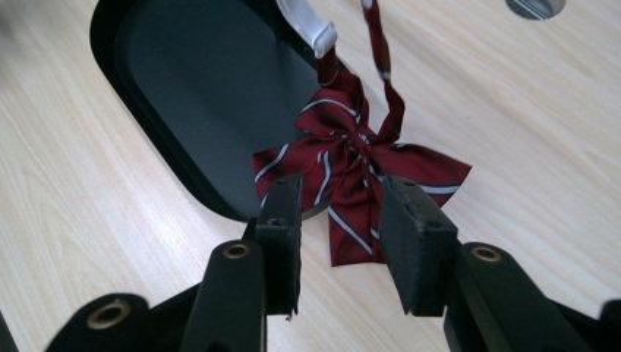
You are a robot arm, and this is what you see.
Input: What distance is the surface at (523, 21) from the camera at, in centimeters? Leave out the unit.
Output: 27.5
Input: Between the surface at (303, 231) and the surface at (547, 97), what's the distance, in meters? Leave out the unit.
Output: 0.222
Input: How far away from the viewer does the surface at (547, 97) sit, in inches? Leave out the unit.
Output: 10.0
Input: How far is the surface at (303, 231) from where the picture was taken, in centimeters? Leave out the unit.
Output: 24.8
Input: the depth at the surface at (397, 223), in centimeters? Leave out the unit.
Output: 8.6
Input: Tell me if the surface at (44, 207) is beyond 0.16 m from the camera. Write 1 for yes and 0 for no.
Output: 1
